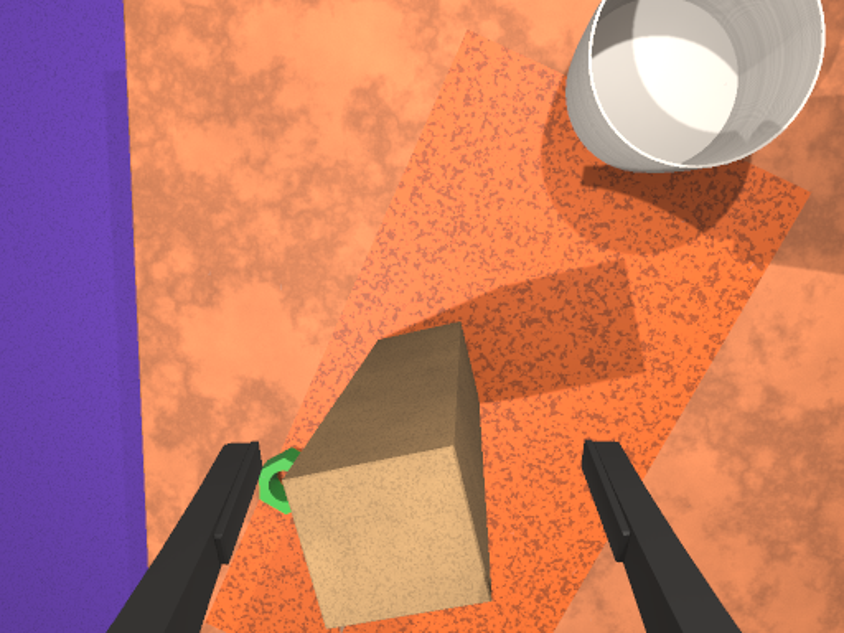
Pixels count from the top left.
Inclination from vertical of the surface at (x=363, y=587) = 90°
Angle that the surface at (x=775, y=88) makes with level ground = 88°
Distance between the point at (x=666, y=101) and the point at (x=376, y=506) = 13 inches
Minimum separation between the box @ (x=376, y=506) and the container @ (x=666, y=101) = 6 inches
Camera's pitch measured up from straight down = 11°
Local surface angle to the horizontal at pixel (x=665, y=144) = 0°
